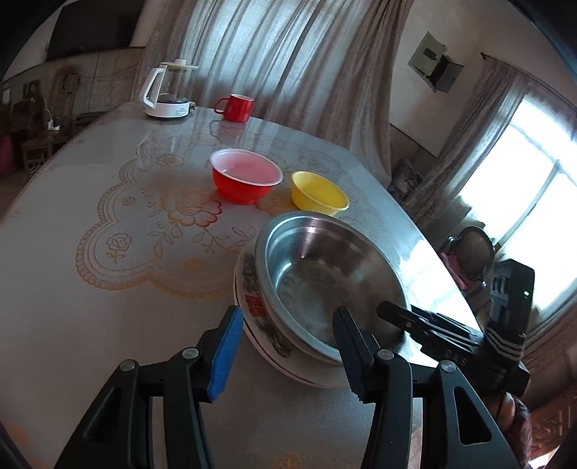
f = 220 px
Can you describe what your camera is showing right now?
A table with a patterned cover holds a shiny bowl resting on a plate, a red bowl, a yellow bowl, a red mug and a white-handled jug, with black gripper fingers in the foreground and curtained windows behind.
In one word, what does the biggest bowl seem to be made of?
Metal
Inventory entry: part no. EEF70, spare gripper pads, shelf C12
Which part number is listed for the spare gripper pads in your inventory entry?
The part number listed is EEF70.
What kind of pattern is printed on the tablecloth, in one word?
Floral
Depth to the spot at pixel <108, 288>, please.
That's 0.16m.
